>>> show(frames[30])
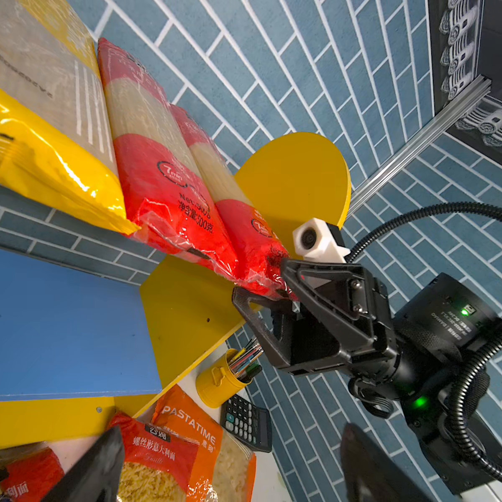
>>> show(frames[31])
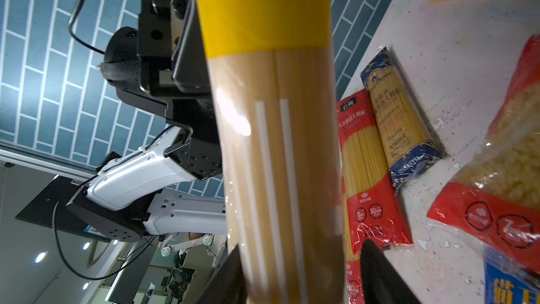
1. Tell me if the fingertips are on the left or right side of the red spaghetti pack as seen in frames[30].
Right.
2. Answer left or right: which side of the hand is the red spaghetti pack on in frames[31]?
Right.
